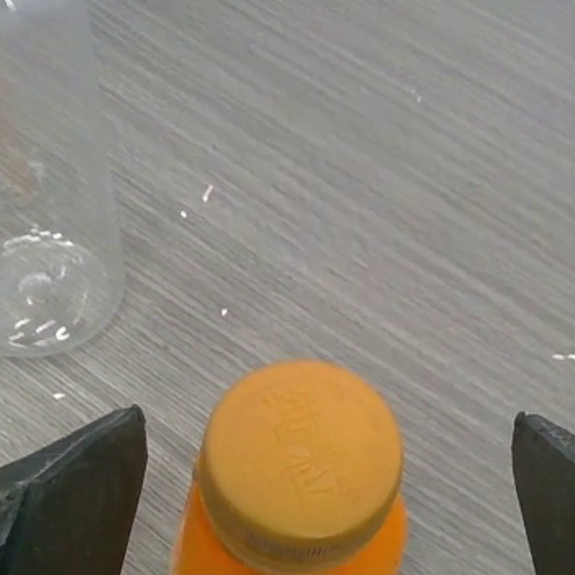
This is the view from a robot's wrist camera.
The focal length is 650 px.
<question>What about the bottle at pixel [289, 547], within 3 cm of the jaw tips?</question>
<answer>no</answer>
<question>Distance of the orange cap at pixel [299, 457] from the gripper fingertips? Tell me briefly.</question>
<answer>The orange cap at pixel [299, 457] is located 3.7 cm from the end effector's fingertips.</answer>
